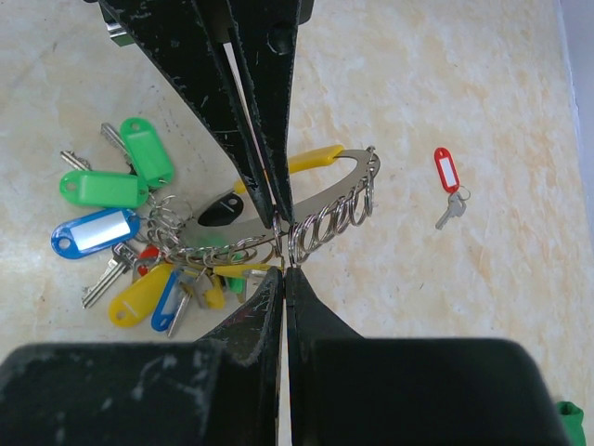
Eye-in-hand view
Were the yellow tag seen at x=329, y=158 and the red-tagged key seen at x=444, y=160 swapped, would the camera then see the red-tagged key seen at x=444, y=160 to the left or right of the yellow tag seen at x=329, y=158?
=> left
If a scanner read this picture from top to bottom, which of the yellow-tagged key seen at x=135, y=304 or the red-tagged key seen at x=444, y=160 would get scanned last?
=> the yellow-tagged key
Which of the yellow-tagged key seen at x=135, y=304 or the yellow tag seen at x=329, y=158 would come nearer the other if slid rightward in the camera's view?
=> the yellow-tagged key
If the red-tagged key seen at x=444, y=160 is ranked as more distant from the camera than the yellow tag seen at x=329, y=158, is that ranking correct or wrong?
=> correct
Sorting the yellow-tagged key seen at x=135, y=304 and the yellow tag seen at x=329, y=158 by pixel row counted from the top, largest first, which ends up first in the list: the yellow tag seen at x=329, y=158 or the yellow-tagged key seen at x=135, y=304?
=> the yellow-tagged key
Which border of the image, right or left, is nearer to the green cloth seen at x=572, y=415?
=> right
